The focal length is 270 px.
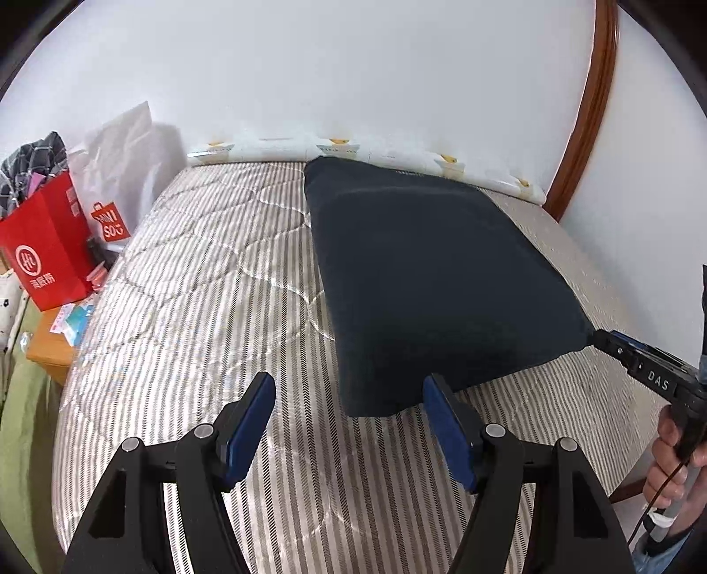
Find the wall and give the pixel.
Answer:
[354, 66]

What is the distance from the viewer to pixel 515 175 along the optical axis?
0.560 meters

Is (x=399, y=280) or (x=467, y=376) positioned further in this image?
(x=399, y=280)

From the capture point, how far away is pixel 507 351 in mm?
160

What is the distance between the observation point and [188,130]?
386mm

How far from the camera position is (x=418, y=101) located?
0.417m

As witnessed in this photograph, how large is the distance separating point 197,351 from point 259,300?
71mm

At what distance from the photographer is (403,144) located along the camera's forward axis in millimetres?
489

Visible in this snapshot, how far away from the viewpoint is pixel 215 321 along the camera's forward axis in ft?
0.690

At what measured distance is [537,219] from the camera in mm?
501

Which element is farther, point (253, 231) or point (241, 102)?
point (241, 102)

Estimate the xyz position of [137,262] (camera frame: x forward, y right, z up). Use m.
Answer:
(0.239, -0.243, 0.049)

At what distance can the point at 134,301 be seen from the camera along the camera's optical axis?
0.676 feet

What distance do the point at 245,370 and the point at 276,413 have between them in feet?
0.135

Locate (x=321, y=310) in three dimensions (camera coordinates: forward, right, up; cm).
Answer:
(23.4, -2.4, -0.5)

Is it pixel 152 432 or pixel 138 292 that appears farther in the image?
pixel 138 292

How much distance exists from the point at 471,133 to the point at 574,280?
38.2cm

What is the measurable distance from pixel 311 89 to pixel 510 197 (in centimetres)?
51.9
